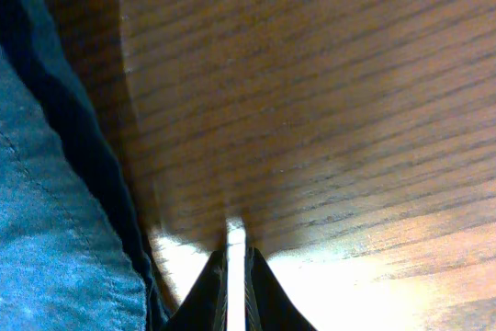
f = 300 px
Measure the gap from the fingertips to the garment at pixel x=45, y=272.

approximately 2.2 inches

